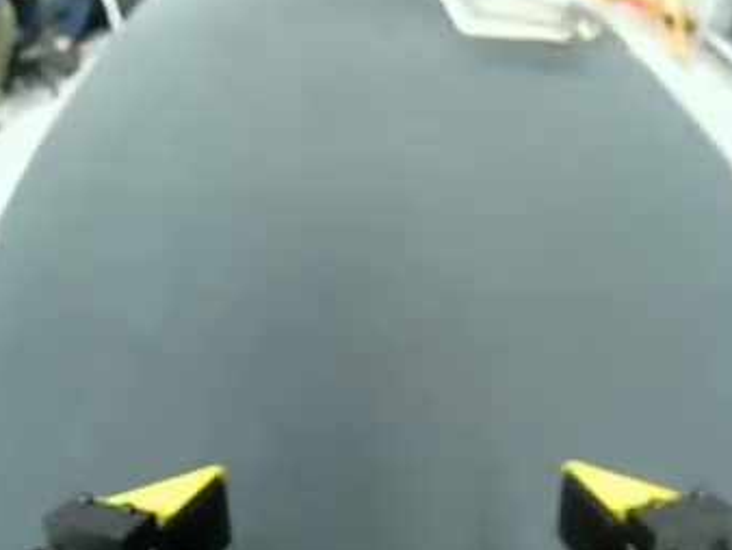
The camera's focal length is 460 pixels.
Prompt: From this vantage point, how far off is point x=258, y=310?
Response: 250 millimetres

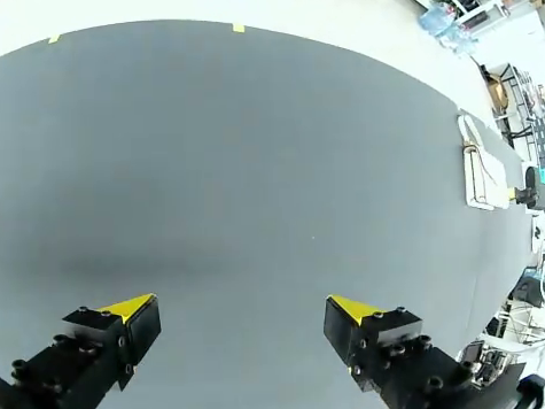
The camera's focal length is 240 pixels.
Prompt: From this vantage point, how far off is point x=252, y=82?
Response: 271 millimetres

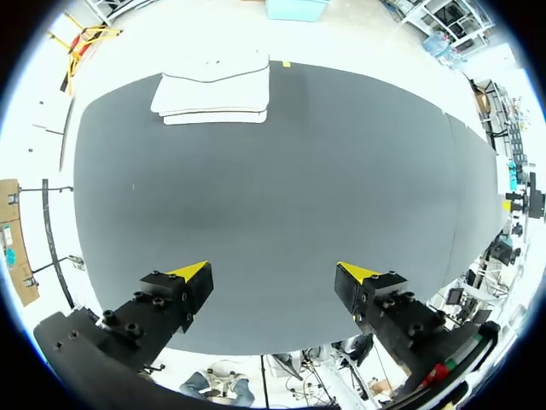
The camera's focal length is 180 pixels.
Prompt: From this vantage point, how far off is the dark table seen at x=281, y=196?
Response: 320 millimetres

